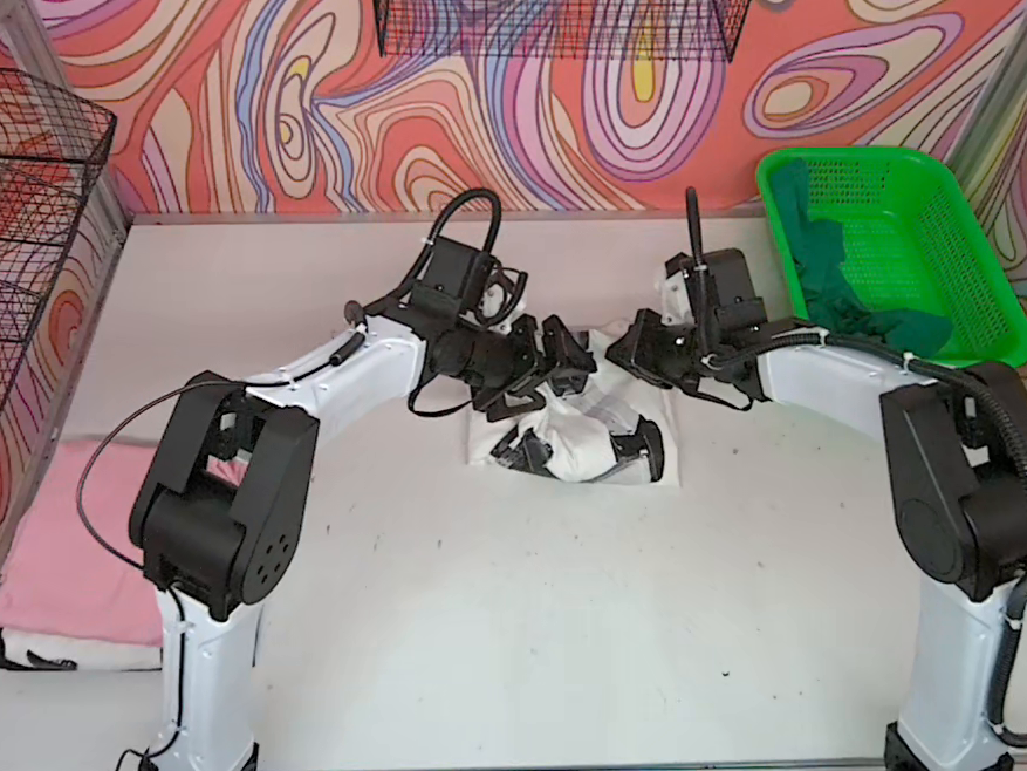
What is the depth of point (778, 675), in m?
0.84
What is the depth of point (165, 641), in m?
0.58
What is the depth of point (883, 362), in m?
0.64
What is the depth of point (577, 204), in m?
1.28
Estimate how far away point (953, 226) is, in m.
1.13
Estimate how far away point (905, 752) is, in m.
0.67
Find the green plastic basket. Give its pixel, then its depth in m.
(913, 233), 1.211 m
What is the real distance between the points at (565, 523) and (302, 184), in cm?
61.7
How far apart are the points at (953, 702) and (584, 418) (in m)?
0.47
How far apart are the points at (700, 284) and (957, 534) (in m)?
0.34
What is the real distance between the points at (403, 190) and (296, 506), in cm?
75.2
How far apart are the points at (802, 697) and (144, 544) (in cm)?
63.2
